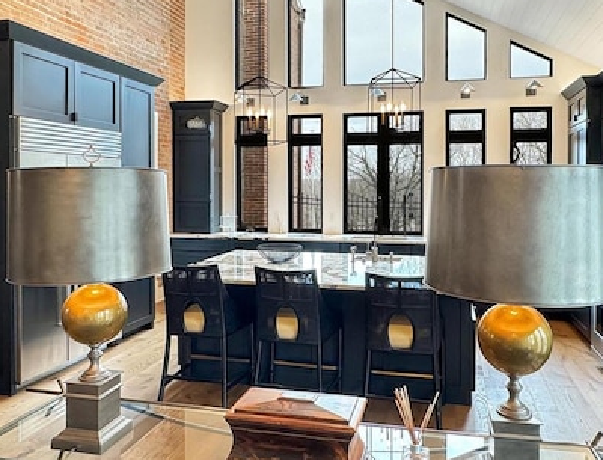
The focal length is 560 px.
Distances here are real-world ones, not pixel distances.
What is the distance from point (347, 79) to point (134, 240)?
689 cm

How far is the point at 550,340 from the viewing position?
4.46 ft

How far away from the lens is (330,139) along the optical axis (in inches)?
319

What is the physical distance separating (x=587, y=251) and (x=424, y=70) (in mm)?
7062

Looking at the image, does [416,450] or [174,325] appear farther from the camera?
[174,325]

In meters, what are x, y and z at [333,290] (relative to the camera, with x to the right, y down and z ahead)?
(0.23, 0.42, 3.85)

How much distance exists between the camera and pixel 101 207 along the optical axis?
62.8 inches

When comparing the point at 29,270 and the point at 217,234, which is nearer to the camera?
the point at 29,270

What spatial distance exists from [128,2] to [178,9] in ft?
4.65

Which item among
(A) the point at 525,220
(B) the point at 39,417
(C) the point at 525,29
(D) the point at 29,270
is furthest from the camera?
(C) the point at 525,29

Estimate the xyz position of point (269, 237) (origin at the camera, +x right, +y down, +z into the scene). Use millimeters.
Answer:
(-428, 115, 7642)

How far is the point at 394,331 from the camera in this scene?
345 centimetres

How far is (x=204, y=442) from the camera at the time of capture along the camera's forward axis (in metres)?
1.81

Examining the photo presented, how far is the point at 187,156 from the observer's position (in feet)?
26.2

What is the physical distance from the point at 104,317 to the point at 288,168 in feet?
21.7

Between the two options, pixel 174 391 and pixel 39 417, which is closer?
pixel 39 417

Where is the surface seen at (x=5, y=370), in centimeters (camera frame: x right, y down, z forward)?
(-221, 106, 425)

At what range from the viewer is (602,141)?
20.1 ft

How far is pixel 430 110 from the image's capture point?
7.77m

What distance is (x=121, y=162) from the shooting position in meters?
5.70

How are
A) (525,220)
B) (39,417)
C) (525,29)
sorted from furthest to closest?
(525,29)
(39,417)
(525,220)

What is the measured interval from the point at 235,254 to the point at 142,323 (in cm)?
154

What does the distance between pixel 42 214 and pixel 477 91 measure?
695 cm
